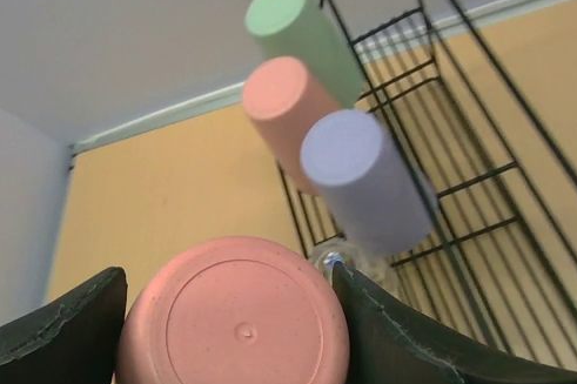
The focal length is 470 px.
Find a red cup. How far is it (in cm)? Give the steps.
Location: (234, 349)
Edge pixels: (118, 363), (347, 363)
Size in pixels = 347 - 118 = 229 px
Actual size ≈ 5.6 cm
Depth = focal length · actual size / size in pixels = 470 · 5.6 / 229 = 11.5 cm
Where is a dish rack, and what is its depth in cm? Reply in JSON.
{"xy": [503, 273], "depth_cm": 48.0}
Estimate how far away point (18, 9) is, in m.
0.629
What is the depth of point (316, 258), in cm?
36.5
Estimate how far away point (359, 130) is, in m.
0.317
